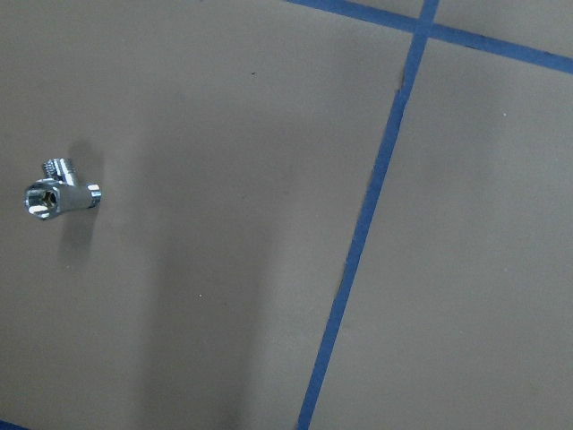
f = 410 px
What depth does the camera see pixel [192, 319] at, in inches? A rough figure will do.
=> 13 inches
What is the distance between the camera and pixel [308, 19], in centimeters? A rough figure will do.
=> 30 centimeters
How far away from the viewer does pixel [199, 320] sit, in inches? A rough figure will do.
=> 13 inches
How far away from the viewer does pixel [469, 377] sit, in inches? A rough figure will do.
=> 13 inches
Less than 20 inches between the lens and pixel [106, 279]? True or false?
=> true
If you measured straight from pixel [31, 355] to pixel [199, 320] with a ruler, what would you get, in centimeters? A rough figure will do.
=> 15 centimeters
